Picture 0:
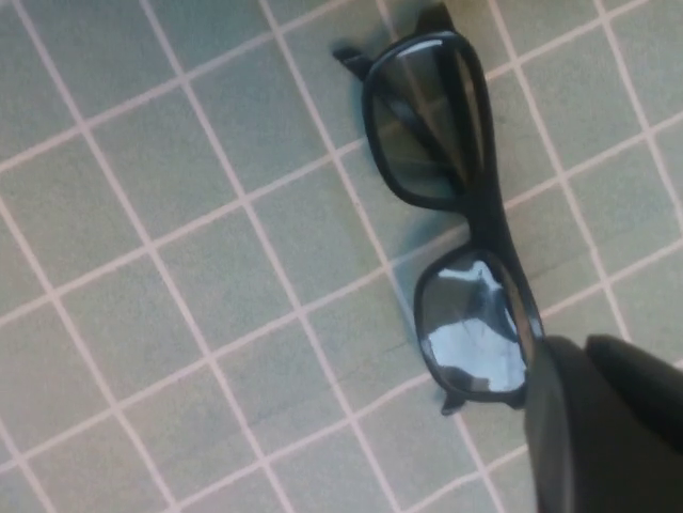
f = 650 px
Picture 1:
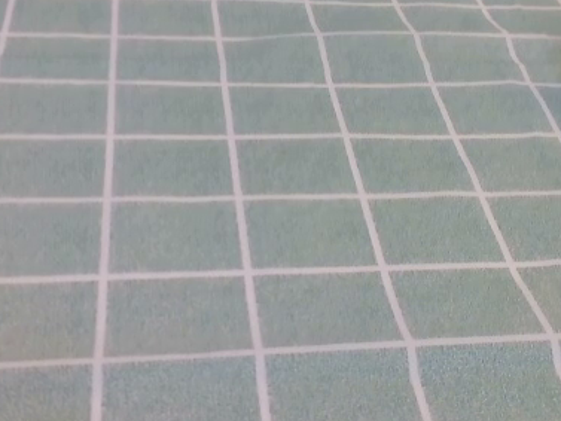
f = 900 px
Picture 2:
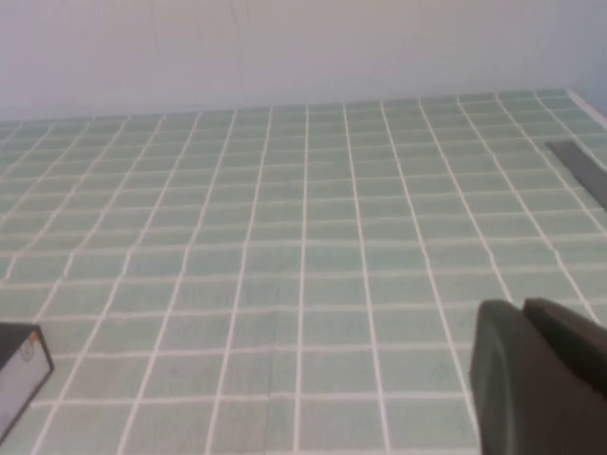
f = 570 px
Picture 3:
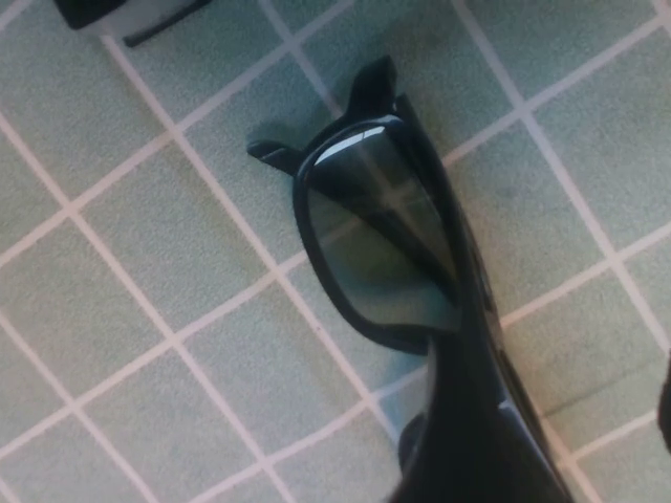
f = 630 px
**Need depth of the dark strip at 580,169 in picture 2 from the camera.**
Approximately 57.8 centimeters.

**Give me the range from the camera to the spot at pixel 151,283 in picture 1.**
Approximately 30.0 centimeters.

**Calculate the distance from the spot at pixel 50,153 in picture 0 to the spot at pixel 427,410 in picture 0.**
Approximately 18.2 centimeters.

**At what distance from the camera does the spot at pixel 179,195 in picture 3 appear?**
Approximately 18.5 centimeters.

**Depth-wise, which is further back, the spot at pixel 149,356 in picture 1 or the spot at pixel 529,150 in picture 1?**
The spot at pixel 529,150 in picture 1.

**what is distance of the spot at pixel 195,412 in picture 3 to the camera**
Approximately 20.3 centimeters.

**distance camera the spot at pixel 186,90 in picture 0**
Approximately 24.7 centimeters.

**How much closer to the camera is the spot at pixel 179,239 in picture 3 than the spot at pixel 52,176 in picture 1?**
15.0 centimeters.

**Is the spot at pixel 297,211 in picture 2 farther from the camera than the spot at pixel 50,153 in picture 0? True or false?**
True.

